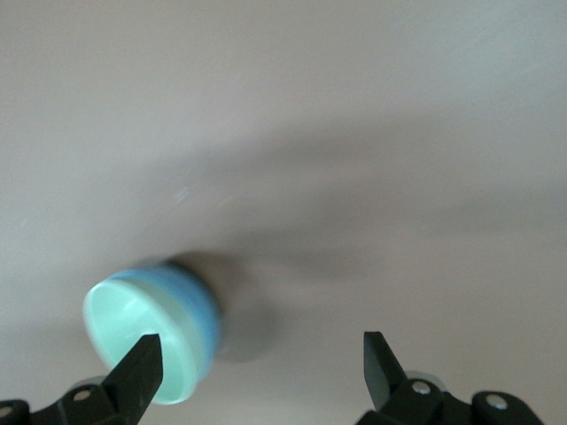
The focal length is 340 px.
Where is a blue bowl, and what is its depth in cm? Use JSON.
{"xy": [203, 310], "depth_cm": 32.0}
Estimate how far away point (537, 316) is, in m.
0.255
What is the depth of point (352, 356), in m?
0.322
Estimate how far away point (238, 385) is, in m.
0.387
